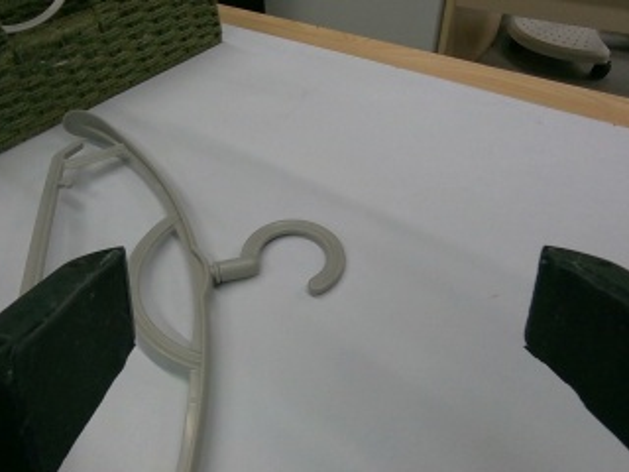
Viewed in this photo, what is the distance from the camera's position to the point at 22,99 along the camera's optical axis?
14.16 inches

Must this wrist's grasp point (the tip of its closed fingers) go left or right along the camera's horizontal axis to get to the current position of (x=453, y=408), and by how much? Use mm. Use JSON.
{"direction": "right", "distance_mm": 62}

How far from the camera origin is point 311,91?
418 mm

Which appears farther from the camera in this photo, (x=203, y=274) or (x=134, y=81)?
(x=134, y=81)

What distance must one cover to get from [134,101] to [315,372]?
13.46 inches

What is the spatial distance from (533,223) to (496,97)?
0.163 m

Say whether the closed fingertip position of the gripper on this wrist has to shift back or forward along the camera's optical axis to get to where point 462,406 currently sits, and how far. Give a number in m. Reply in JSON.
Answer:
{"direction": "forward", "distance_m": 0.090}

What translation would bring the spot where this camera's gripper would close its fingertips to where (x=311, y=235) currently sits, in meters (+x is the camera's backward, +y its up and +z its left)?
(-0.166, 0.007, 0.005)

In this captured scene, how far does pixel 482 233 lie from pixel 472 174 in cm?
6.1

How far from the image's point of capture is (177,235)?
280 mm

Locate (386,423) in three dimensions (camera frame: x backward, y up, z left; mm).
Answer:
(-198, -86, -33)

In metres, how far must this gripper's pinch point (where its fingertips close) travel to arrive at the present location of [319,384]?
0.120

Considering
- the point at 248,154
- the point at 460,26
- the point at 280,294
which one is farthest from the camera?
the point at 460,26

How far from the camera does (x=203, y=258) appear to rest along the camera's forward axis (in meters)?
0.260

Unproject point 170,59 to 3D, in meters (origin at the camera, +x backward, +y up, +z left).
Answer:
(-0.462, 0.195, 0.160)

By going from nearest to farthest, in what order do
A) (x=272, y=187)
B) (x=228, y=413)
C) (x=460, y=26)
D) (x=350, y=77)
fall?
1. (x=228, y=413)
2. (x=272, y=187)
3. (x=350, y=77)
4. (x=460, y=26)

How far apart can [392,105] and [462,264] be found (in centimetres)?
19.0

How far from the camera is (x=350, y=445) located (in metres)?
0.192

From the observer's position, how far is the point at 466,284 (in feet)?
0.828

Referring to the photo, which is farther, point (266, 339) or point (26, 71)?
point (26, 71)

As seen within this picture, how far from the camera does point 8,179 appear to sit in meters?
0.337

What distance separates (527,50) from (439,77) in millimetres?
1632

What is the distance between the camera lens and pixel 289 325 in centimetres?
23.5

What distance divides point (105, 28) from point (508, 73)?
0.410m

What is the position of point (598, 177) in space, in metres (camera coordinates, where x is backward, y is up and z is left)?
(-0.313, 0.041, -0.201)

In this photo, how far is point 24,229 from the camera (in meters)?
0.296

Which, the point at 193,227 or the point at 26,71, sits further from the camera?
the point at 26,71
